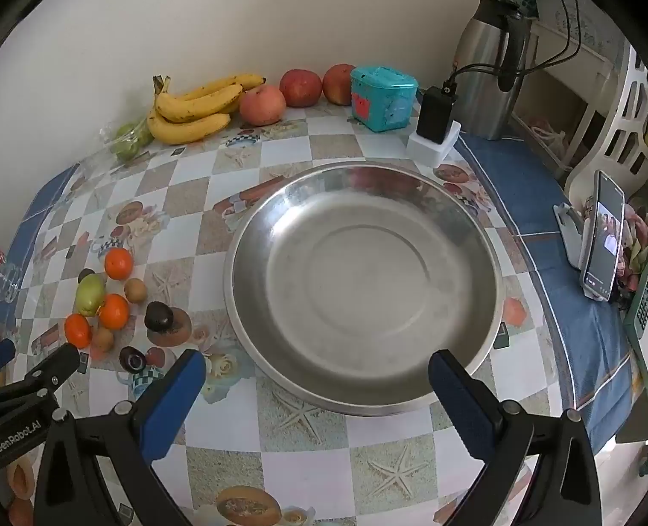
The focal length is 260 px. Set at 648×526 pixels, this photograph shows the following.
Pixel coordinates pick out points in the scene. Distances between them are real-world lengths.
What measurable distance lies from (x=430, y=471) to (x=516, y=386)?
0.109m

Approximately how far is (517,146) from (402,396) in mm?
495

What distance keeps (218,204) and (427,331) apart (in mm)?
261

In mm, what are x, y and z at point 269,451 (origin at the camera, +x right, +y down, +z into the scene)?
(-41, 143, 160)

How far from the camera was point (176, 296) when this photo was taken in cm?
23.0

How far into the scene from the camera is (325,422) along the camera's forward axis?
0.172m

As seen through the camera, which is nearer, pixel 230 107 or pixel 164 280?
pixel 164 280

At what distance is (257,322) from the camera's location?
19.8cm

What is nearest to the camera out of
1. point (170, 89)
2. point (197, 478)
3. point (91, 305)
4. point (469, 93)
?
point (197, 478)

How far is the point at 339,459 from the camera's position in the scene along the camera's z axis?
0.156 m

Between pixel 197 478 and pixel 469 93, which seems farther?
pixel 469 93

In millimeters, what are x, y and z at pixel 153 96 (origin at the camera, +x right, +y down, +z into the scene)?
(-362, -367, 389)

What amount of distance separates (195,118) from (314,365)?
0.411m

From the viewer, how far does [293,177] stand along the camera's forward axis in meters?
0.255

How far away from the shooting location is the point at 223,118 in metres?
0.358

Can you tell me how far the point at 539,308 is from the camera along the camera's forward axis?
0.676ft

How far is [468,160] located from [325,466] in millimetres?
412

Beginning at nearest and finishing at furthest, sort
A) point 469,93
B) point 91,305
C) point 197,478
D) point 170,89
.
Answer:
point 197,478, point 91,305, point 469,93, point 170,89

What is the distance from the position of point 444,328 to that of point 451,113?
0.248m

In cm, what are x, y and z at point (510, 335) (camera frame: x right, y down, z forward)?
(17.8, 6.6, 19.6)

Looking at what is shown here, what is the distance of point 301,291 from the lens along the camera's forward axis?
228mm

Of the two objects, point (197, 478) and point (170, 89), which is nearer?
point (197, 478)

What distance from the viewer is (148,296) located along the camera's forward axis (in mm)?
230
